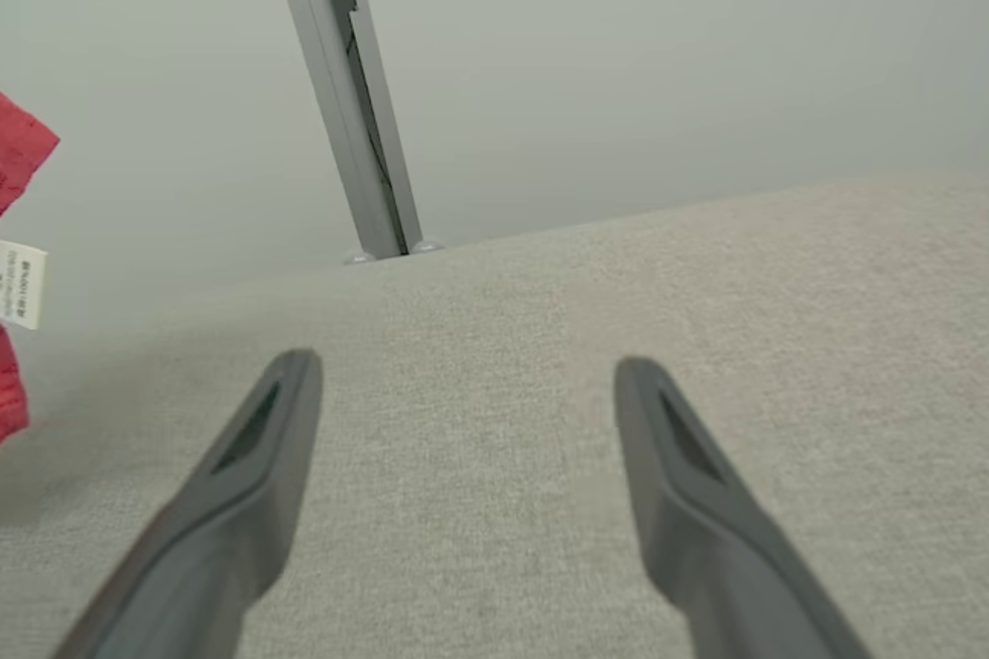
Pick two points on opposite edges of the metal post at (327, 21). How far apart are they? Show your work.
Real size ≈ 6.5 cm
Endpoints: (297, 30), (369, 10)
Apparent size = √((369 − 297)² + (30 − 10)²) = 75 px
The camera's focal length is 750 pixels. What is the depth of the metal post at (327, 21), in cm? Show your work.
Distance from the camera = focal length × real size ÷ apparent size = 750 × 6.5 ÷ 75 = 65.0 cm
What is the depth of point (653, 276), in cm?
36.1
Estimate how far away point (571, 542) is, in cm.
22.5
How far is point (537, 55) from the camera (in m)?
0.657
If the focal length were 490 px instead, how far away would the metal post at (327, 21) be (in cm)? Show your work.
Distance from the camera = focal length × real size ÷ apparent size = 490 × 6.5 ÷ 75 = 42.5 cm
